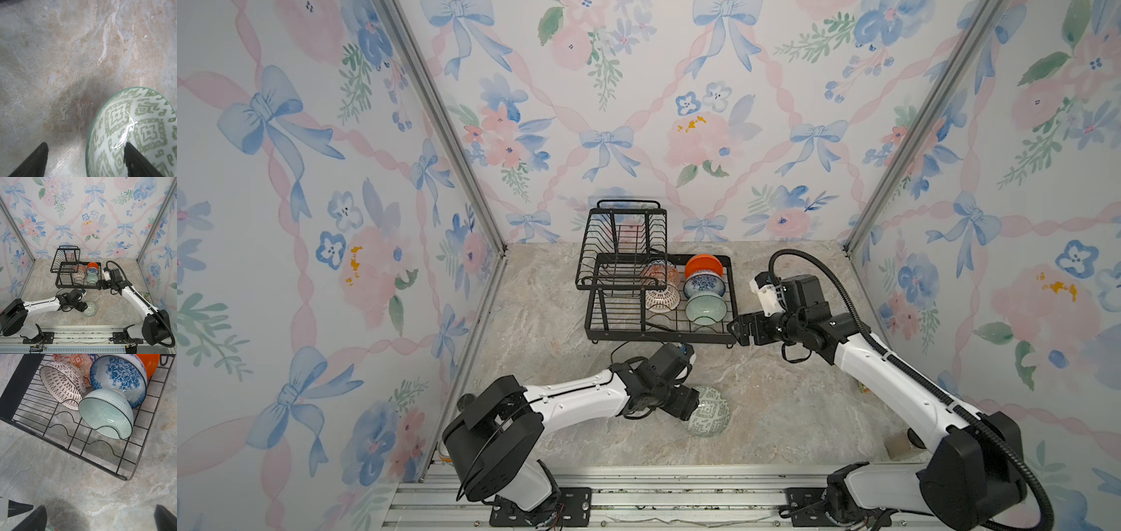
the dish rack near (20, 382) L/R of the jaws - Left
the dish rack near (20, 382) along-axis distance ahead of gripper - 34.7 centimeters
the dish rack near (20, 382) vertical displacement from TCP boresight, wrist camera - 9.3 centimeters up
